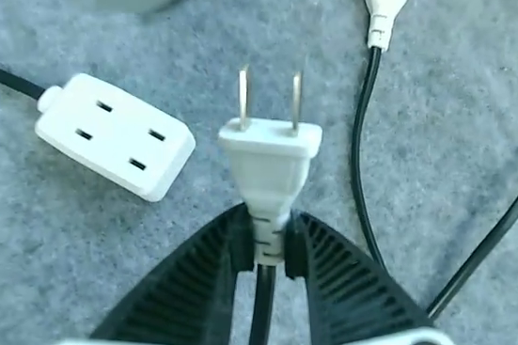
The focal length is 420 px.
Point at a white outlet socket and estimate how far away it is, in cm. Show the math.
Position in the image: (114, 148)
Edges: (43, 94), (179, 169)
Size in the image = sqrt((179 - 43)**2 + (169 - 94)**2) = 155 px
Real size ~ 5.7 cm
Distance = focal length * real size / size in the image = 420 * 5.7 / 155 = 15.4 cm
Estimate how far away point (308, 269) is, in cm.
10.0
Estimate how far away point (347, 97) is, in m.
0.185
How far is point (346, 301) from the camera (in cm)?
8.8
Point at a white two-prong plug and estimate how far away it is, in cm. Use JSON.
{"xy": [270, 148], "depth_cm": 9.7}
